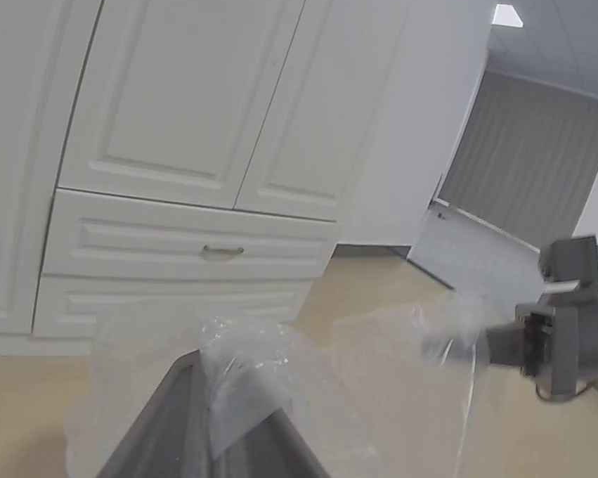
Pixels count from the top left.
At what distance from the camera does the spot at pixel column 342, row 134 appear?
A) 94 centimetres
B) 47 centimetres
C) 23 centimetres
A
At what distance from the camera does the spot at pixel column 256, row 15 appear?
A) 63 centimetres
B) 92 centimetres
A
At what distance from the camera does the spot at pixel column 457, row 117 appear?
A) 240 centimetres
B) 114 centimetres
A
